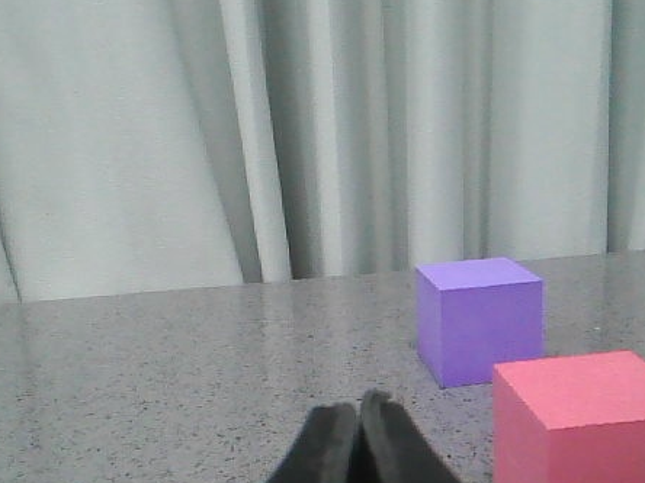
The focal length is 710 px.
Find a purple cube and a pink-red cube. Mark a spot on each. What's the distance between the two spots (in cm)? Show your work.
Purple cube: at (480, 306), depth ≈ 40.0 cm
Pink-red cube: at (603, 441), depth ≈ 23.9 cm
Gap in the image plane ≈ 4.2 cm
Depth gap = 40.0 − 23.9 = 16.1 cm
Distance = √(gap in the image plane² + depth gap²) = √(4.2² + 16.1²) = 16.6 cm
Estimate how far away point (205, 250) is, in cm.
64.9
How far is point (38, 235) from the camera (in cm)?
63.4
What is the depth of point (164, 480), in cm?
33.1
